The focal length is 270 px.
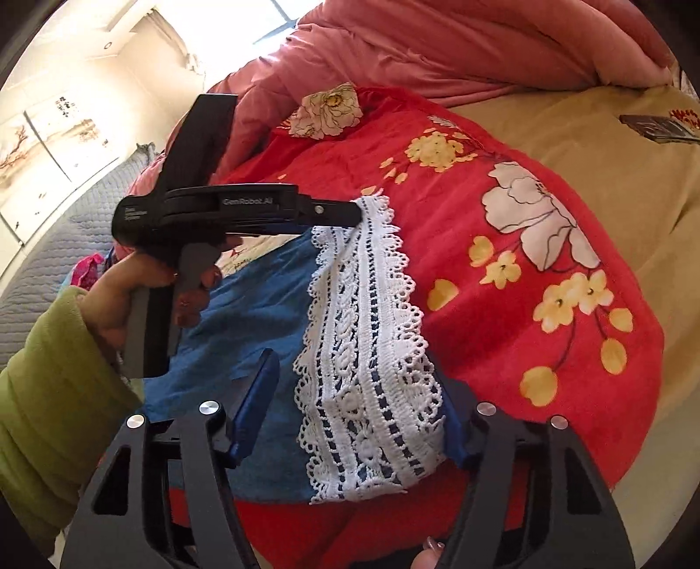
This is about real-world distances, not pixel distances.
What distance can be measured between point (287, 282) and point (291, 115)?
1.555 ft

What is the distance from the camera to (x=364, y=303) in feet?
0.421

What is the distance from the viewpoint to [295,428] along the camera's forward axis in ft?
0.408

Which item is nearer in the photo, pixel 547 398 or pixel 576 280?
pixel 547 398

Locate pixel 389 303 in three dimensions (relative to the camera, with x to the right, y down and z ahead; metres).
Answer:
(0.019, 0.007, 0.121)

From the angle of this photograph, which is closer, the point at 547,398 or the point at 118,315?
the point at 547,398

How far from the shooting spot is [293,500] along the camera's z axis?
0.102 meters

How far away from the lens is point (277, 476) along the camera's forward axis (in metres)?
0.112

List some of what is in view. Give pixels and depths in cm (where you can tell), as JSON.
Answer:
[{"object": "pants", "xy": [262, 315], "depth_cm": 19.5}, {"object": "lace hem", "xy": [372, 394]}, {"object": "grey quilted cover", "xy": [65, 244]}]

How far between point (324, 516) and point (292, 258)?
0.619ft

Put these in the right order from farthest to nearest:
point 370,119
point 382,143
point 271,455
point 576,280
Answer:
point 370,119 > point 382,143 > point 271,455 > point 576,280

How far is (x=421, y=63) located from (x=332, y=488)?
0.518m

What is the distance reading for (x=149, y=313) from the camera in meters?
0.155

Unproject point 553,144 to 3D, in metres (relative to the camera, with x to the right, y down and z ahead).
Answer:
(0.199, -0.139, 0.174)

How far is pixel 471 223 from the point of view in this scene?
14.8 centimetres

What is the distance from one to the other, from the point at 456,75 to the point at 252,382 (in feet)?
1.535

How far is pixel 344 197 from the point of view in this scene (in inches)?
11.03

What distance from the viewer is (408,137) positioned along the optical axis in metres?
0.284
